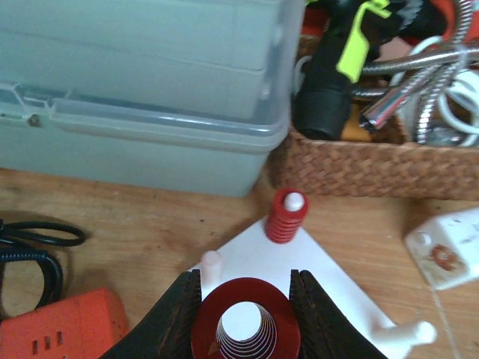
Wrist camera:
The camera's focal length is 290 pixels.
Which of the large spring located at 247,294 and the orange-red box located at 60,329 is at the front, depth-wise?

large spring

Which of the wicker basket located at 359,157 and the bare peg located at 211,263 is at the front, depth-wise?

bare peg

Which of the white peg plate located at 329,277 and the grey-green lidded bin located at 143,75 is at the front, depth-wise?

grey-green lidded bin

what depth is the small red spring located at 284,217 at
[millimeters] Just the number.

229

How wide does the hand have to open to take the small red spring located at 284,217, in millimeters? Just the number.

27

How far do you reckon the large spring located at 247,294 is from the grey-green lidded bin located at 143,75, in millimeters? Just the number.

160

